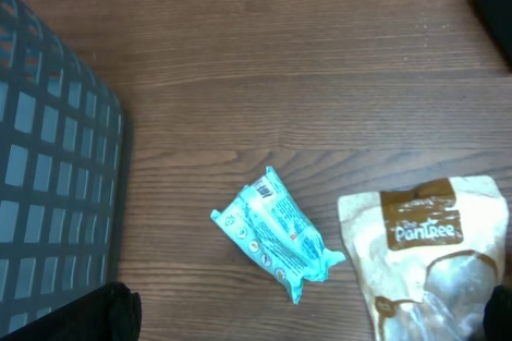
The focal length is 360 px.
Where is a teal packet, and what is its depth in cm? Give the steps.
Position in the image: (264, 222)
Edge pixels: (241, 191), (313, 280)
Apparent size = sqrt((313 - 241)**2 + (280 - 191)**2) = 114 px
Real size ~ 11.0 cm
Distance = focal length * real size / apparent size = 360 * 11.0 / 114 = 34.7 cm
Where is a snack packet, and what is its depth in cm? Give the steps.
Position in the image: (424, 233)
Edge pixels: (363, 291), (503, 269)
Apparent size = sqrt((503 - 363)**2 + (291 - 269)**2) = 142 px
Real size ~ 12.8 cm
Distance = focal length * real size / apparent size = 360 * 12.8 / 142 = 32.5 cm
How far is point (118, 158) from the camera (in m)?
0.36
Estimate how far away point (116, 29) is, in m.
0.43
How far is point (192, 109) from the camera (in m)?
0.40
